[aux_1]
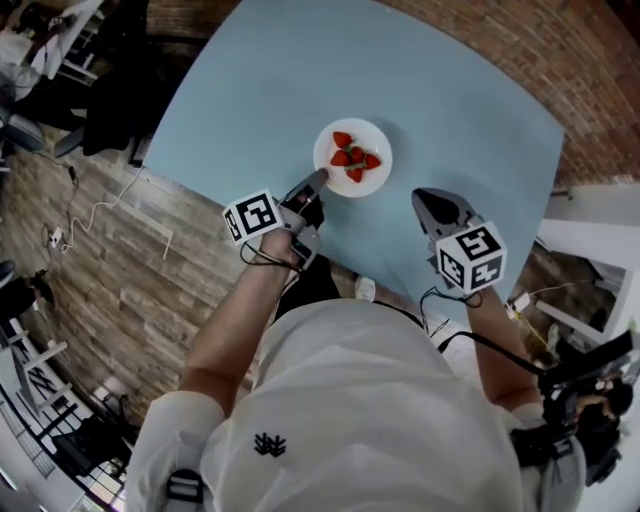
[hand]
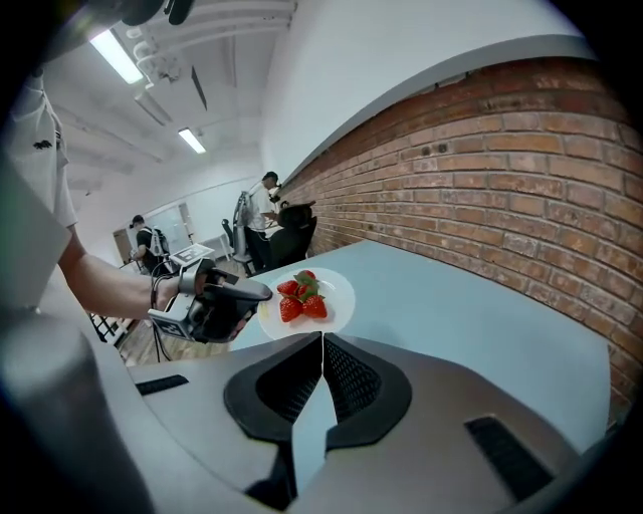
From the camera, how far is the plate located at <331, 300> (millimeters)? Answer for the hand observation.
I'd say 223mm.
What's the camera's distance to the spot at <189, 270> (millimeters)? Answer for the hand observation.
Depth: 183mm.
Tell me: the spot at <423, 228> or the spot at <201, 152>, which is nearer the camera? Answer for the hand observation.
The spot at <423, 228>, by the look of it.
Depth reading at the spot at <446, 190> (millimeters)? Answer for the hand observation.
That's 429mm.
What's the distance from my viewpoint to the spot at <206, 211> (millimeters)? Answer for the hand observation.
That's 3454mm.
